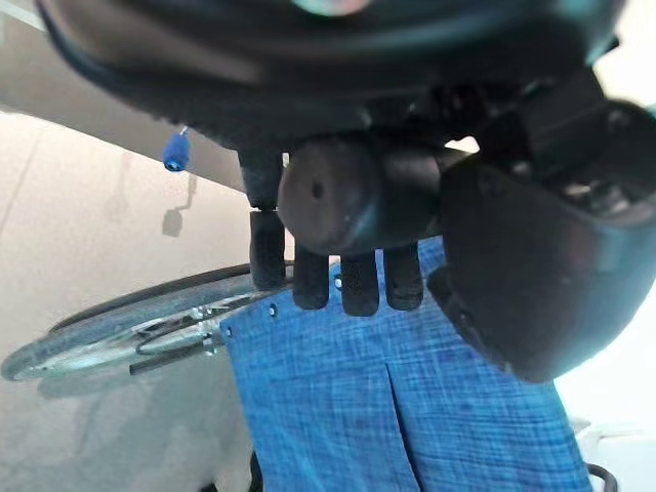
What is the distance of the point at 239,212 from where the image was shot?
902 mm

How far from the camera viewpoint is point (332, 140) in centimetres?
7.1

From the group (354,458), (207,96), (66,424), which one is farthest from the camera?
(66,424)

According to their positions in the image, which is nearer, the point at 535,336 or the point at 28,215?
the point at 535,336

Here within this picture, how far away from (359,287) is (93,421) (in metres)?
0.61

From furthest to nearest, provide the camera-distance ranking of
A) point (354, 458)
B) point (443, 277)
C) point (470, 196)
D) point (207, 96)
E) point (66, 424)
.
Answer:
1. point (66, 424)
2. point (354, 458)
3. point (443, 277)
4. point (470, 196)
5. point (207, 96)

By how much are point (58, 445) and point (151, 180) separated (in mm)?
541

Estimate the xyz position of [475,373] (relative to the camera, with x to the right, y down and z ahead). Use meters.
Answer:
(0.074, 0.065, 0.176)

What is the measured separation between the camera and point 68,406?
493 millimetres

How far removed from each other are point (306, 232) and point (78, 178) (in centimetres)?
77.1

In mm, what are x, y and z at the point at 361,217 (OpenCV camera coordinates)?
(4, -9, 71)

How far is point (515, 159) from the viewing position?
60 millimetres

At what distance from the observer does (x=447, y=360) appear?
185mm

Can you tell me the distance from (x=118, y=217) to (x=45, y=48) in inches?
13.02

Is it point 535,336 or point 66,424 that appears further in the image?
point 66,424

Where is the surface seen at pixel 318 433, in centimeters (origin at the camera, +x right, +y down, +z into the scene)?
(-2.0, 13.8, 24.7)

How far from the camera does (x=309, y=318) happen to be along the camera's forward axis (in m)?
0.24

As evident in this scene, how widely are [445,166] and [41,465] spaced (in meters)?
0.68

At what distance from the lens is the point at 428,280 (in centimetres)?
10.2

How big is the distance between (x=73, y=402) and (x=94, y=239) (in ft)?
0.96

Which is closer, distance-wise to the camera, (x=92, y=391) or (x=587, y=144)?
(x=587, y=144)

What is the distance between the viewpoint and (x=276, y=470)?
291 mm

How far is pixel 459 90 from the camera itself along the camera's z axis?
6.3cm
